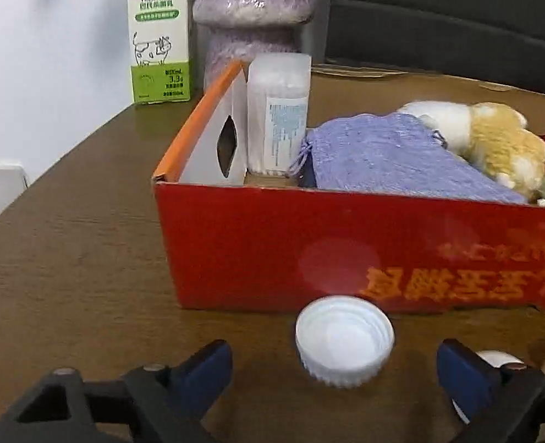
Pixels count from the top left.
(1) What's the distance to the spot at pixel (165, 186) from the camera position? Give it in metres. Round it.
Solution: 0.16 m
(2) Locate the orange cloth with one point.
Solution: no orange cloth visible
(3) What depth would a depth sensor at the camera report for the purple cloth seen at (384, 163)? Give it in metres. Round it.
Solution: 0.24 m
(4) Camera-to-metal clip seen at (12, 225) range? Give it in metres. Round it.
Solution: metal clip not found
